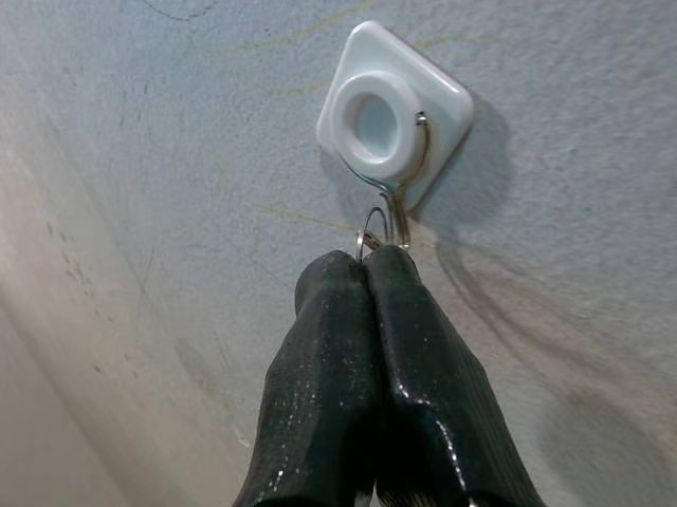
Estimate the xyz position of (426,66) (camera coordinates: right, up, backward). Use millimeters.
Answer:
(22, 45, -107)

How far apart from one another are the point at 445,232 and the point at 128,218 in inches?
9.53

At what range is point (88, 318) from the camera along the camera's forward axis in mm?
513

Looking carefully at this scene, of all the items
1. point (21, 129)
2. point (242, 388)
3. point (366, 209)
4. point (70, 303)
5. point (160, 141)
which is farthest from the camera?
point (70, 303)

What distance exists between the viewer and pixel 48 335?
776 millimetres

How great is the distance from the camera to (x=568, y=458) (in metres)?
0.13

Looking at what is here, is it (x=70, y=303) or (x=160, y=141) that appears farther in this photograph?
(x=70, y=303)

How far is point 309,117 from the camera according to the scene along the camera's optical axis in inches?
5.62

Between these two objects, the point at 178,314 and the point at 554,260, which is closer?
the point at 554,260

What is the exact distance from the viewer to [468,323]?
13.6 centimetres

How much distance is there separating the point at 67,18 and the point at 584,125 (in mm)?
262

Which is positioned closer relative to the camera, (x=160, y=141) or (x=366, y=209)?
(x=366, y=209)

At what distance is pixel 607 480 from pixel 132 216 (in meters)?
0.28

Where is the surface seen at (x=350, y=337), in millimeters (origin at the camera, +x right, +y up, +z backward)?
(2, -14, -66)

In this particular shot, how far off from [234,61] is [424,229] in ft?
0.31

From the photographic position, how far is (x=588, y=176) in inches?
3.75

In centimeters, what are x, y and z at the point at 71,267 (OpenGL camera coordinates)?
(-29.2, -2.3, -46.5)

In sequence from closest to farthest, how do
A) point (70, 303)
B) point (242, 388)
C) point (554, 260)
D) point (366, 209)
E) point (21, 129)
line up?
1. point (554, 260)
2. point (366, 209)
3. point (242, 388)
4. point (21, 129)
5. point (70, 303)

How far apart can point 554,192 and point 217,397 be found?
0.30 m

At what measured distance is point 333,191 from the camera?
0.493ft

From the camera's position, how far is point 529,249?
0.11 m

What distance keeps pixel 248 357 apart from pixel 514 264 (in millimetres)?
187

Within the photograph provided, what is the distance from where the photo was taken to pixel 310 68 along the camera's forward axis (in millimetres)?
134
